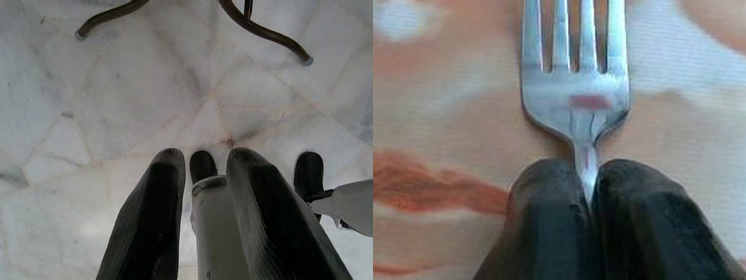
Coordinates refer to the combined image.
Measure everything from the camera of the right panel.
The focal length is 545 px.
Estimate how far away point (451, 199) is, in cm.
10.7
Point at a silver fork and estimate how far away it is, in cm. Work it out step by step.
Location: (574, 86)
Edges: (520, 66), (627, 60)
Apparent size = √((627 - 520)² + (66 - 60)²) = 107 px
Real size ≈ 2.5 cm
Distance = focal length · real size / apparent size = 545 · 2.5 / 107 = 12.7 cm
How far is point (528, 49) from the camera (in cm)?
13.0
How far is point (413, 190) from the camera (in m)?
0.108
